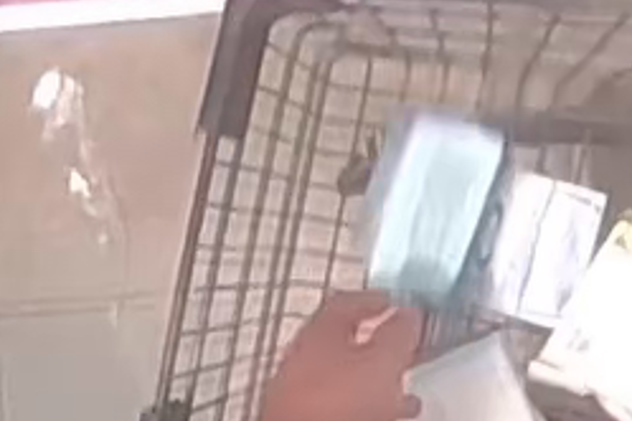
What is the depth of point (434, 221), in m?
0.909
